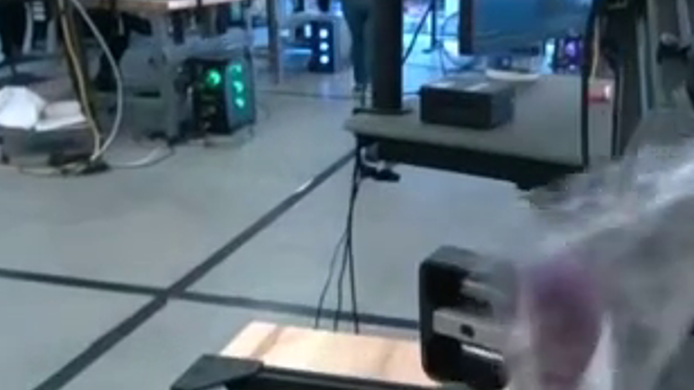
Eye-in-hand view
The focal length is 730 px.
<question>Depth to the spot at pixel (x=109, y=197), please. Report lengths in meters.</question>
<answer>The depth is 3.9 metres.</answer>
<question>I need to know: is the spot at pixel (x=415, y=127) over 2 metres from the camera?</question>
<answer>nope</answer>
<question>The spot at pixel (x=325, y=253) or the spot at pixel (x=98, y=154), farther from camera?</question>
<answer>Looks like the spot at pixel (x=98, y=154).</answer>
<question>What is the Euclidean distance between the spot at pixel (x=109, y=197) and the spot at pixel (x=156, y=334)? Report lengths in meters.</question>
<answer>approx 1.5 metres</answer>
